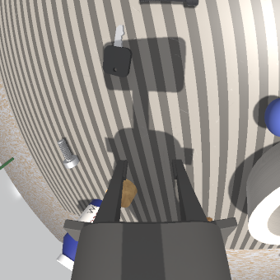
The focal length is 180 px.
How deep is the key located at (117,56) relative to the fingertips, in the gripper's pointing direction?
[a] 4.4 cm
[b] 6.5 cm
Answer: b
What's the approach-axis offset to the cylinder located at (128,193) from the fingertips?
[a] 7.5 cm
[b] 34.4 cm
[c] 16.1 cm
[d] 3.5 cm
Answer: d
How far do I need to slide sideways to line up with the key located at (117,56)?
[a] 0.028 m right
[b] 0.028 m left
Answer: b
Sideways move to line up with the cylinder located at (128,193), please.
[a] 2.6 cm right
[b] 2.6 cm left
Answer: b
